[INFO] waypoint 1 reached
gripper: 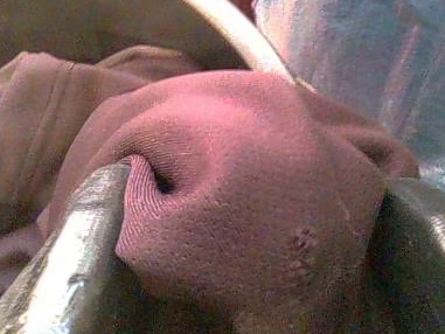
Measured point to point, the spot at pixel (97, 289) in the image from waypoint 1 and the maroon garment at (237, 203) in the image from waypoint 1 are two centimetres apart.
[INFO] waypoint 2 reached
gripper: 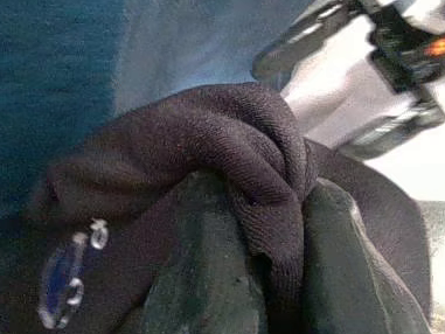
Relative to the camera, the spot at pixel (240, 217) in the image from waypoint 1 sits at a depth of seven centimetres.
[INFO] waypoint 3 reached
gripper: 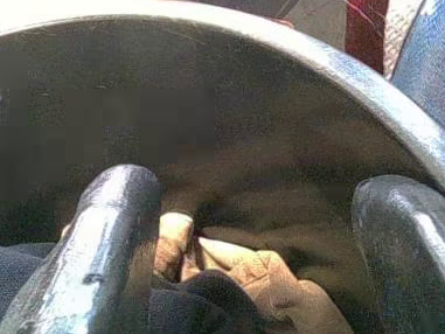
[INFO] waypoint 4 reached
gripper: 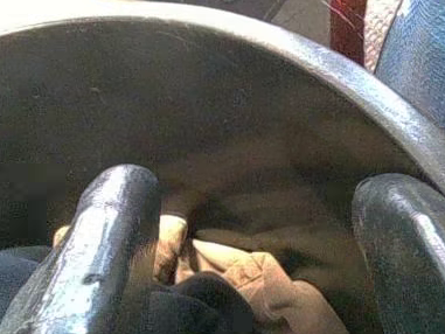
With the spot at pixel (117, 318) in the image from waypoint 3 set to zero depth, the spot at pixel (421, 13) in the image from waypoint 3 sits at twenty centimetres.
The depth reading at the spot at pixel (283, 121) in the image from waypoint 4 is sixteen centimetres.
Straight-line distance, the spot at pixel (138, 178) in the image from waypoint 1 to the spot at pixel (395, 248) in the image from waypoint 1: five centimetres.
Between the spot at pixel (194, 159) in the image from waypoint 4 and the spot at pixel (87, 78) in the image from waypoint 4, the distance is six centimetres.
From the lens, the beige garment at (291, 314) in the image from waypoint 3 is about twenty-one centimetres away.
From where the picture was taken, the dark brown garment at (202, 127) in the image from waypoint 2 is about eight centimetres away.
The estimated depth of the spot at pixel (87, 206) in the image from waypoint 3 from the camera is eight centimetres.
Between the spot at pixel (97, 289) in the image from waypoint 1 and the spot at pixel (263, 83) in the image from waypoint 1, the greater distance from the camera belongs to the spot at pixel (263, 83) in the image from waypoint 1.
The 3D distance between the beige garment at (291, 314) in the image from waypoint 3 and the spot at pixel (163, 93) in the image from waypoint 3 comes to eleven centimetres.
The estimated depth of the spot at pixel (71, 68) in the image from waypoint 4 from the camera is eighteen centimetres.
